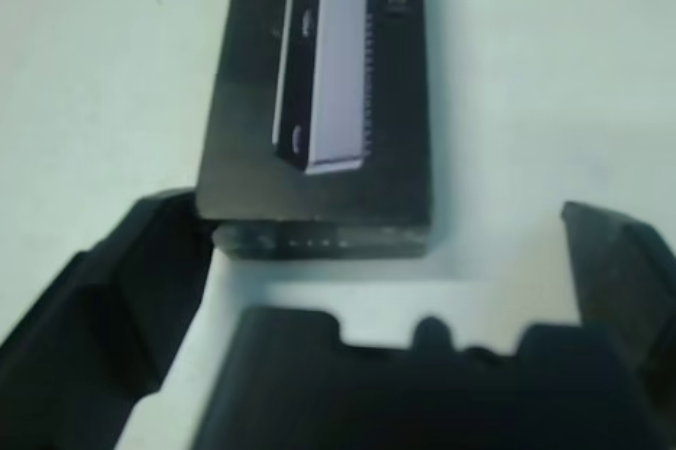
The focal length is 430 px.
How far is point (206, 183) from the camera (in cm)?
10.1
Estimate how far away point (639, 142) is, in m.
0.130
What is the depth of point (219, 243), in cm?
10.7
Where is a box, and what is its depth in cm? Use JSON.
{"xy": [317, 170], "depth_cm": 10.3}
